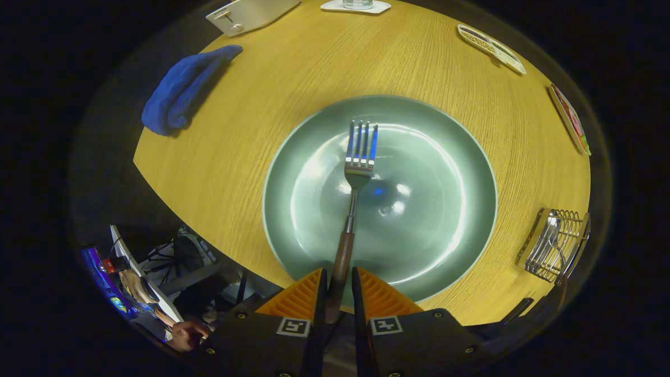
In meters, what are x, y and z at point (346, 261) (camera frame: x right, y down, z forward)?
(0.009, 0.067, 0.138)

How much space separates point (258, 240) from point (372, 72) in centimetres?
25.3

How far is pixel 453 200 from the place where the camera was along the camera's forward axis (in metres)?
0.15

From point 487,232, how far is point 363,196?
4.94 inches

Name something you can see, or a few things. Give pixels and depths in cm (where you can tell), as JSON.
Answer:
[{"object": "round wooden table", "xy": [292, 84], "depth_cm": 18.2}, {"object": "white box-like appliance", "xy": [252, 10]}, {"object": "grey-green plate", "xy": [444, 158], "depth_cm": 14.9}, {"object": "blue cloth", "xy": [182, 93]}, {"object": "wire cutlery holder", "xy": [556, 244]}, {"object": "fork", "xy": [355, 183], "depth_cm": 15.7}]

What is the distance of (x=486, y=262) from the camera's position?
0.14 meters

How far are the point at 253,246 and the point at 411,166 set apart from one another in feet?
0.62

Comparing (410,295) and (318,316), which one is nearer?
(318,316)

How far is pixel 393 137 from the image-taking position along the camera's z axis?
0.16 metres

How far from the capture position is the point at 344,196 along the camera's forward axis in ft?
0.53

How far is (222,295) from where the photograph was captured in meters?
0.84

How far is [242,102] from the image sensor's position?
0.19m

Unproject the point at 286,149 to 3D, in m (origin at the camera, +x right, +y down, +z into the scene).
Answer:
(-0.039, -0.037, 0.143)

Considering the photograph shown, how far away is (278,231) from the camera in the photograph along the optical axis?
146 millimetres

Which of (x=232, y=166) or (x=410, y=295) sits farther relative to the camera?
(x=232, y=166)

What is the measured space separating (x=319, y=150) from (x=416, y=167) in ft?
0.29

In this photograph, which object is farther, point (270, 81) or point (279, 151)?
point (270, 81)

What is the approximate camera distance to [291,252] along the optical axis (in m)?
0.15
